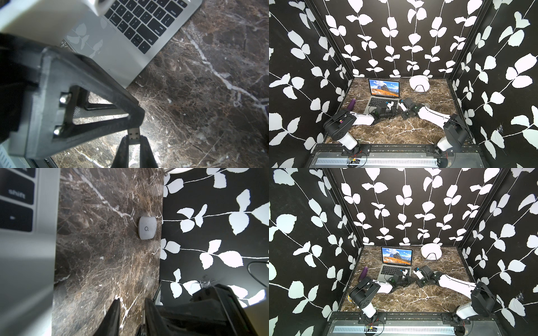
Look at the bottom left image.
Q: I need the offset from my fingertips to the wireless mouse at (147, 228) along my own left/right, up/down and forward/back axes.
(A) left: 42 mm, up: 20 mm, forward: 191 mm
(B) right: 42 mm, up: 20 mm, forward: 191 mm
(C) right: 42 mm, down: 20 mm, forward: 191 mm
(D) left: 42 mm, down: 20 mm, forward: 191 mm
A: B
